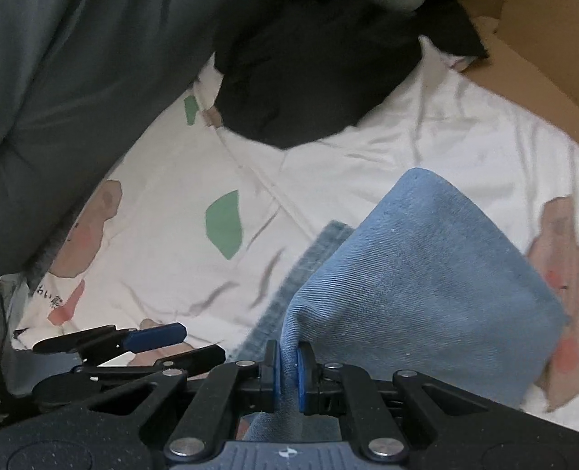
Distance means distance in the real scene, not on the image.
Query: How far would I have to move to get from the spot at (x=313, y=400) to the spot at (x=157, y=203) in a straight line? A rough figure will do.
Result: Around 397 mm, point to point.
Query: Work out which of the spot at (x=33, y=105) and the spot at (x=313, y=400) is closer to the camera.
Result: The spot at (x=313, y=400) is in front.
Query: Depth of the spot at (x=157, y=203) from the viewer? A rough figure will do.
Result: Estimated at 428 mm.
